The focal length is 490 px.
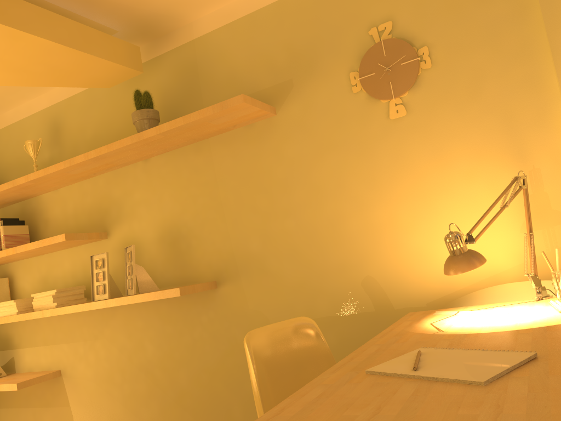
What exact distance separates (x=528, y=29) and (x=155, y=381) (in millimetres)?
2532

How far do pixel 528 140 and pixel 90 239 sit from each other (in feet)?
7.70

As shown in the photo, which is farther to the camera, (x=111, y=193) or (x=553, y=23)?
(x=111, y=193)

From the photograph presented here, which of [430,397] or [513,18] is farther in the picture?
[513,18]

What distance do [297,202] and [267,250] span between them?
292 millimetres

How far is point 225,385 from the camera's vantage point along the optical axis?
2.54 metres

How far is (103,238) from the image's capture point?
294cm

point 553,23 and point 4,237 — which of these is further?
point 4,237

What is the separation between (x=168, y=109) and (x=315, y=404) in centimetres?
216

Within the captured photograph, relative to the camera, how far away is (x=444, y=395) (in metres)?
0.87

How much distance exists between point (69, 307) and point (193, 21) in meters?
1.72

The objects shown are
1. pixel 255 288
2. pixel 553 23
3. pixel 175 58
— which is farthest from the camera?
pixel 175 58

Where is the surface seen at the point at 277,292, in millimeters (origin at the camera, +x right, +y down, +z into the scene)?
(-15, 405, 2405)

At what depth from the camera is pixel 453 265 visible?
1551 mm

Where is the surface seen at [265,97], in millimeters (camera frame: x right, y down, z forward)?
(-76, -572, 2458)

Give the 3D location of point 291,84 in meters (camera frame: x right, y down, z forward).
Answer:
(0.05, -0.62, 2.39)

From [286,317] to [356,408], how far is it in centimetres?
150

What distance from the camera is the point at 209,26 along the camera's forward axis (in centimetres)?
263

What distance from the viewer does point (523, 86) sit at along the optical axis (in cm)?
190

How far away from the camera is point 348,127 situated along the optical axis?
225cm

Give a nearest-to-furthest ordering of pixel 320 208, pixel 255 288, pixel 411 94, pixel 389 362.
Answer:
pixel 389 362 < pixel 411 94 < pixel 320 208 < pixel 255 288

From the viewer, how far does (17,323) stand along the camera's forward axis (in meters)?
3.37

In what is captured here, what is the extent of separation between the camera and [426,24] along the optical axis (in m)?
2.08
